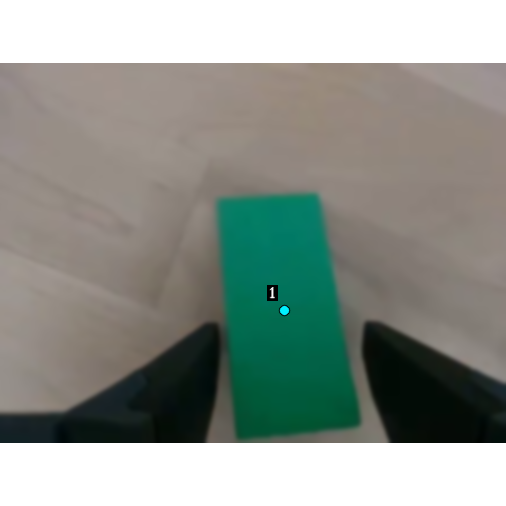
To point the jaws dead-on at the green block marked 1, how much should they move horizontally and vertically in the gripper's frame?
2 mm to the left and 15 mm up
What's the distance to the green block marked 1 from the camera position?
~92 mm
